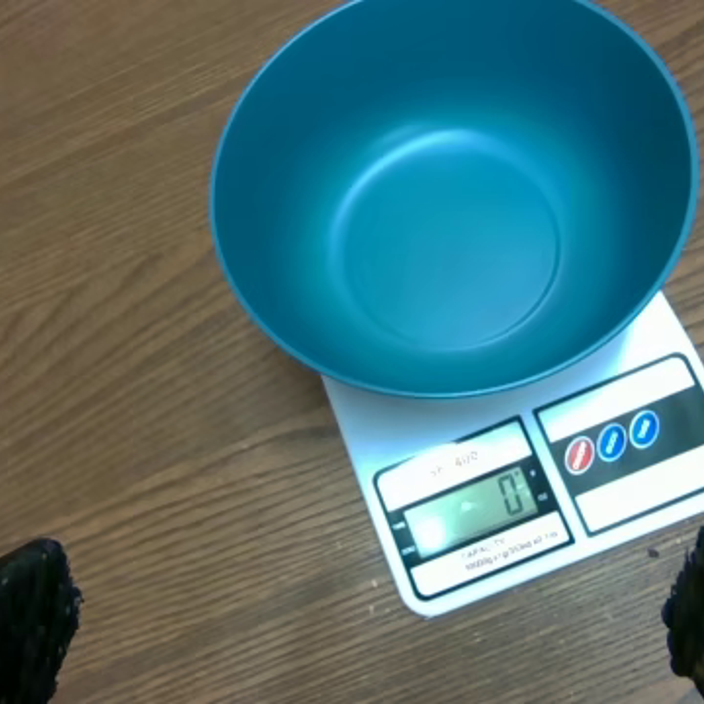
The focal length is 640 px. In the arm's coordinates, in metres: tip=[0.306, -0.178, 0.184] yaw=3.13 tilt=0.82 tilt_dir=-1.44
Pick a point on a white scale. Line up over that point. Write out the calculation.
White scale: pixel (521, 478)
Spot straight below the gripper: (442, 585)
Offset right in the picture ~ 0.034 m
Offset up in the picture ~ 0.042 m
Picture right, in the arm's axes = (cos(yaw), sin(yaw)) = (cos(3.13), sin(3.13)) = (-1.000, 0.012)
Picture up, in the arm's axes = (-sin(yaw), cos(yaw)) = (-0.012, -1.000)
Move = offset right * picture right + offset up * picture up = 0.034 * (-1.000, 0.012) + 0.042 * (-0.012, -1.000) = (-0.035, -0.042) m
Target = tip + move = (0.306, -0.178) + (-0.035, -0.042) = (0.271, -0.220) m
Distance to move = sqrt((-0.035)**2 + (-0.042)**2) = 0.055 m
Lined up before the move (within 0.02 m)? 0.055 >= 0.02, so no
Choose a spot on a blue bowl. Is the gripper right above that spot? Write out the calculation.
Blue bowl: pixel (458, 163)
Spot straight below the gripper: (442, 585)
Offset right in the picture ~ 0.013 m
Offset up in the picture ~ 0.181 m
Picture right, in the arm's axes = (cos(yaw), sin(yaw)) = (cos(3.13), sin(3.13)) = (-1.000, 0.012)
Picture up, in the arm's axes = (-sin(yaw), cos(yaw)) = (-0.012, -1.000)
Move = offset right * picture right + offset up * picture up = 0.013 * (-1.000, 0.012) + 0.181 * (-0.012, -1.000) = (-0.015, -0.181) m
Target = tip + move = (0.306, -0.178) + (-0.015, -0.181) = (0.291, -0.359) m
Distance to move = sqrt((-0.015)**2 + (-0.181)**2) = 0.182 m
Lined up (within 0.02 m)? 0.182 >= 0.02, so no
